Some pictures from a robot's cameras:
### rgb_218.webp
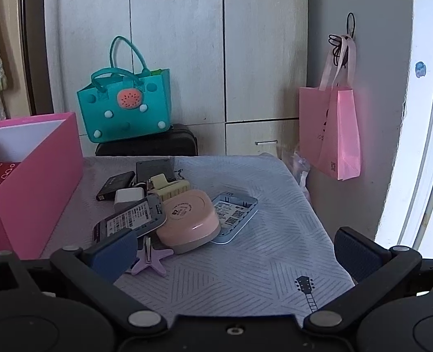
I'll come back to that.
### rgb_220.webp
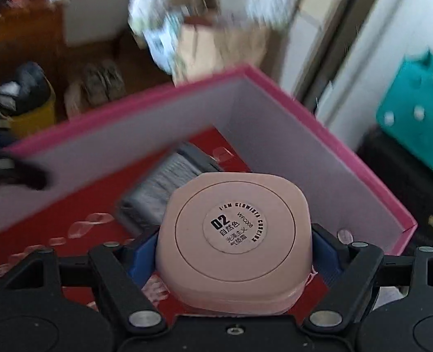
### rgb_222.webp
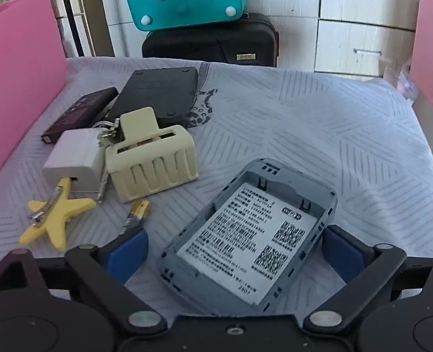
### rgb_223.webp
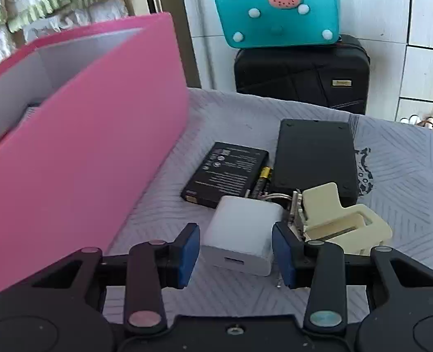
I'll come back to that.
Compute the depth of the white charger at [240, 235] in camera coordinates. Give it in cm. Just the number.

17.7

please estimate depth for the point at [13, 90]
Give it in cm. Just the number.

29.4

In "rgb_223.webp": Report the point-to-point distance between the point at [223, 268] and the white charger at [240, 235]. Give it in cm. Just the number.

2.7

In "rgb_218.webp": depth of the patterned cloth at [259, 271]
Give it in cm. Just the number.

30.2

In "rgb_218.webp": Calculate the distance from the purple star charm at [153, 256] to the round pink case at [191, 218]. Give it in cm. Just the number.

6.0

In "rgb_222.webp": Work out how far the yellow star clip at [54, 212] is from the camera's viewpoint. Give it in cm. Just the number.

16.9

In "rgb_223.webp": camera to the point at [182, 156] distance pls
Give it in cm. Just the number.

26.8

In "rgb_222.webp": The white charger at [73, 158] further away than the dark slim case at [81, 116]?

No

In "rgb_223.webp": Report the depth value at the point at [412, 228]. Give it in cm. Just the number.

17.7

